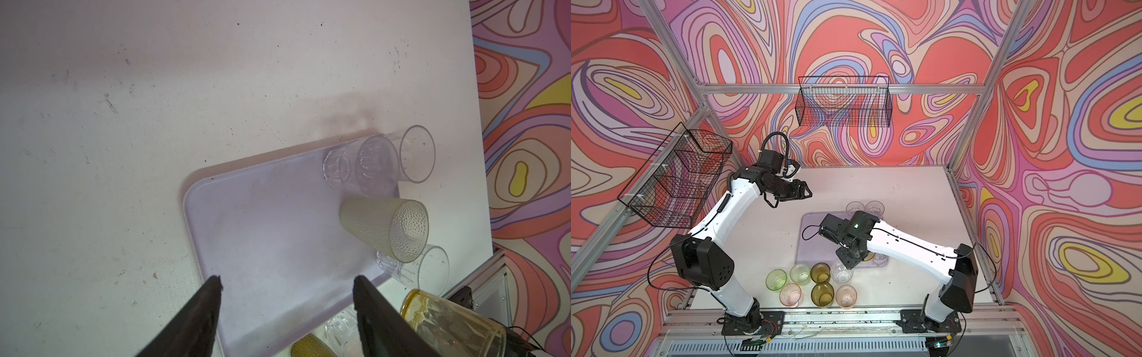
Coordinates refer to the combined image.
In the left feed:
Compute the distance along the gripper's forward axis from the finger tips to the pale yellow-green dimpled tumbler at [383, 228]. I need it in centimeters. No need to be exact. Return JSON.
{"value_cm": 14}
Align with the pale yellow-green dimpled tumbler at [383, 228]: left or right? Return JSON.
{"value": "right"}
